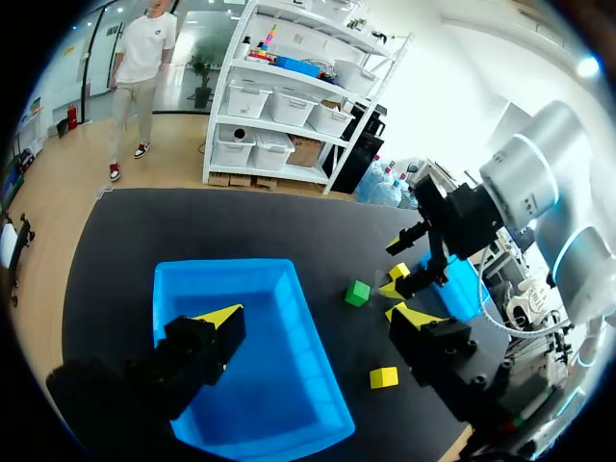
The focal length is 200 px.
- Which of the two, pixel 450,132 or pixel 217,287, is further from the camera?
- pixel 450,132
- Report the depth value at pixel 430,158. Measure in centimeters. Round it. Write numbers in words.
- two hundred sixty-three centimetres
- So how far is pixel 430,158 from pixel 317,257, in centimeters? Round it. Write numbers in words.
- three hundred twelve centimetres
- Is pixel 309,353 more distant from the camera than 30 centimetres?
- no
